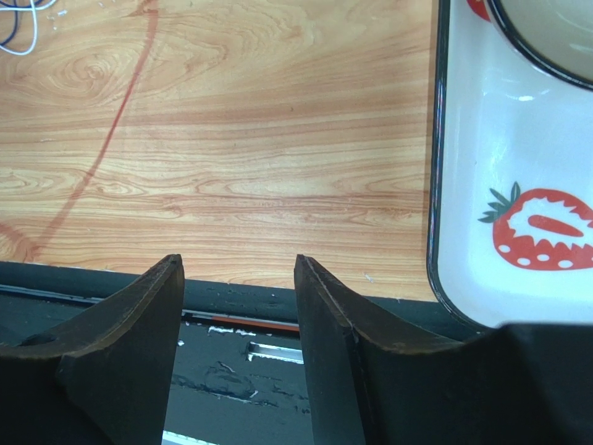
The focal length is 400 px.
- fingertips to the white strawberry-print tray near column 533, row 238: 0.18 metres
